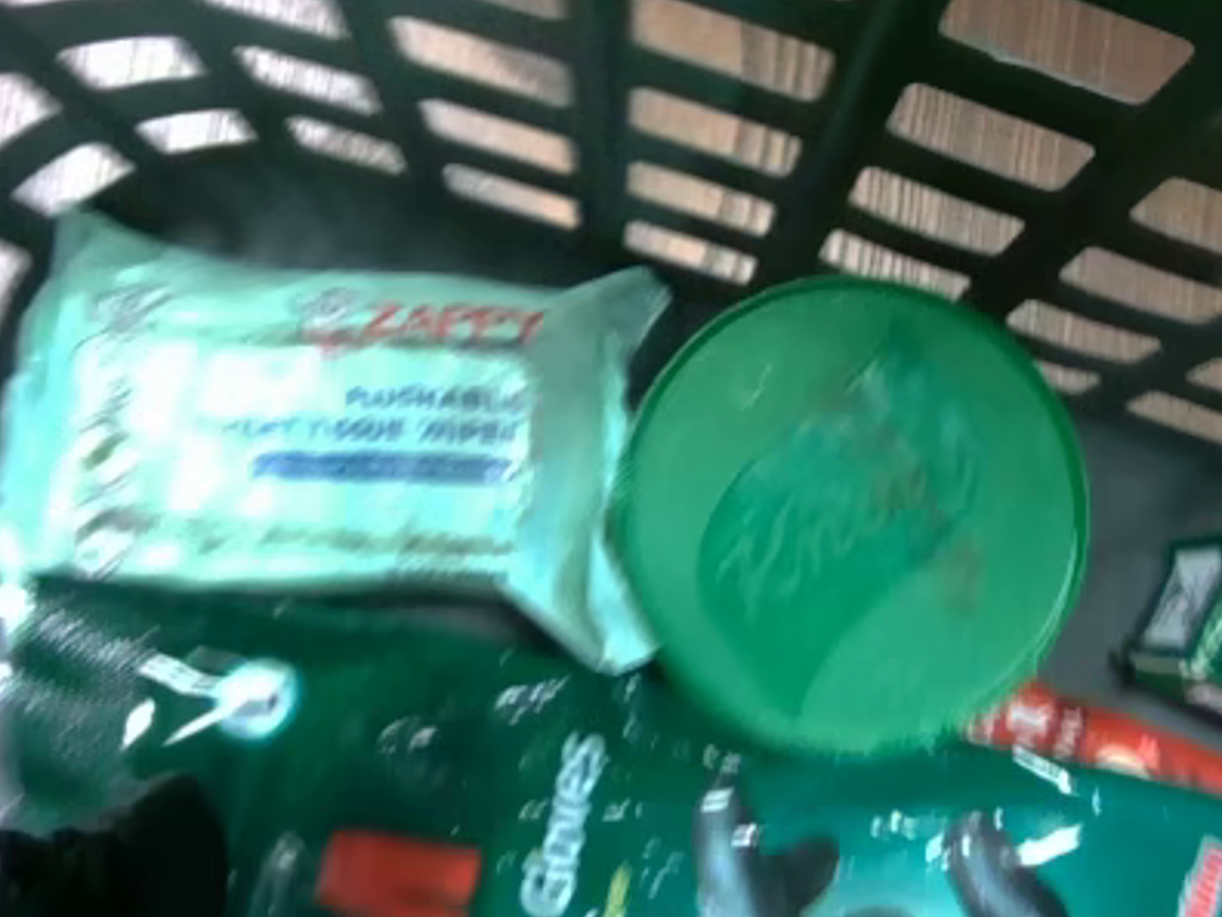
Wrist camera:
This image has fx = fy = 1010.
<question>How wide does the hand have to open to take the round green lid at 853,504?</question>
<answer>6.5 centimeters</answer>
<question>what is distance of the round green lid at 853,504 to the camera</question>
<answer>13.9 centimeters</answer>
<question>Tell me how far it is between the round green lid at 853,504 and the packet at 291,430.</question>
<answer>10.9 centimeters</answer>
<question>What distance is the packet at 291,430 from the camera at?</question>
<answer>18.4 centimeters</answer>
